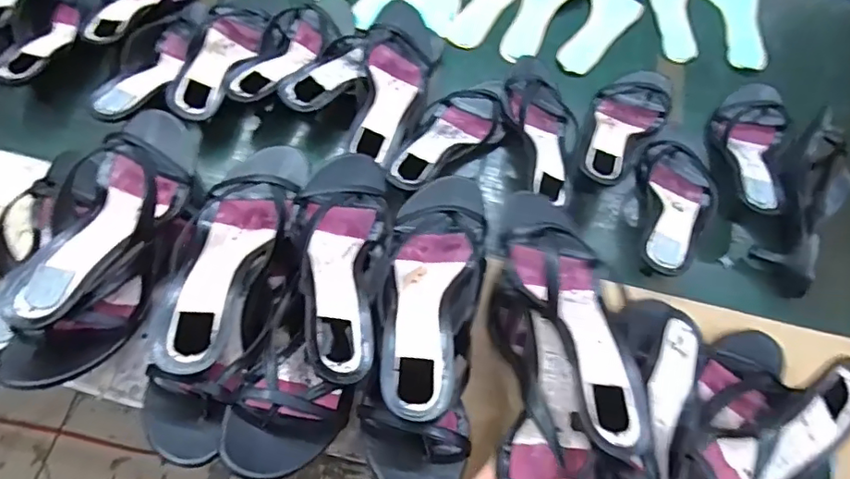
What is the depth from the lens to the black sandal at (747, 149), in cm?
70.7
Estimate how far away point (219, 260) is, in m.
0.484
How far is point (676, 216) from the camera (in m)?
0.626
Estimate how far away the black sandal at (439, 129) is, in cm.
67.7
